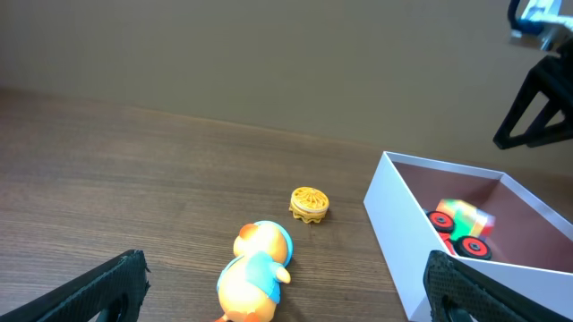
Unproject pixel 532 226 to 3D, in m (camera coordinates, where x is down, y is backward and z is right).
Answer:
(0.082, -0.363, 0.310)

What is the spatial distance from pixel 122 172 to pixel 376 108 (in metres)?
0.485

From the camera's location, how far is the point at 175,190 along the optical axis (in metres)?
0.387

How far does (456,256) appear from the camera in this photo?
249mm

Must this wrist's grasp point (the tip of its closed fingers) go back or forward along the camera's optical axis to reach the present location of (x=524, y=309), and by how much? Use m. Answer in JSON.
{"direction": "back", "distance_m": 0.037}

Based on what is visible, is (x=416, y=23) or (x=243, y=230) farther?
(x=416, y=23)

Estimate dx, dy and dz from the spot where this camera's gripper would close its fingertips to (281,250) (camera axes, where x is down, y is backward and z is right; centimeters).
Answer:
(5.2, -18.4, -0.4)

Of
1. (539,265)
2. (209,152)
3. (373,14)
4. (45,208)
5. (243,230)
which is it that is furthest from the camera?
(373,14)

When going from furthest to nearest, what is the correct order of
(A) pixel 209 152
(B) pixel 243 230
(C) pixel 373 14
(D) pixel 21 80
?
(D) pixel 21 80 → (C) pixel 373 14 → (A) pixel 209 152 → (B) pixel 243 230

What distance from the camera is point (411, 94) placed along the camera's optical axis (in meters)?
0.599

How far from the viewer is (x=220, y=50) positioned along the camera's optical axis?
54.8cm

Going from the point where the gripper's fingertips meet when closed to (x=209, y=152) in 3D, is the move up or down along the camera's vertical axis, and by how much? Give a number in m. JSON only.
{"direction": "up", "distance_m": 0.049}

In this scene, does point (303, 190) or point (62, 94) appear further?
point (62, 94)

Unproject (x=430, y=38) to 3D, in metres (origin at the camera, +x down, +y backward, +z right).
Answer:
(-0.232, -0.545, 0.271)

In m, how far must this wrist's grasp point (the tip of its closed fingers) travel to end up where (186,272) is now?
0.224

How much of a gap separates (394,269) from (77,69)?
649mm

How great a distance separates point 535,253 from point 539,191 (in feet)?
1.111

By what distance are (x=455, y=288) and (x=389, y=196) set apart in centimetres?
29.5

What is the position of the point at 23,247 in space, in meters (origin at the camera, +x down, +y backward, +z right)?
(0.081, -0.273, -0.249)

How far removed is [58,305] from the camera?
61 millimetres

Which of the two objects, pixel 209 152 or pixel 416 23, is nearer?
pixel 209 152

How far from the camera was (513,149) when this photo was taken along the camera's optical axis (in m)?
0.672

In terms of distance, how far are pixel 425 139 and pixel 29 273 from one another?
68.8cm

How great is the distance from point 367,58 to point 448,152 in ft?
0.995

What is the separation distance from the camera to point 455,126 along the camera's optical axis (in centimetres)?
63.8

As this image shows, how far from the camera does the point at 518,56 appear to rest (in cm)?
56.5

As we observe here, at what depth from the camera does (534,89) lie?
25.7cm
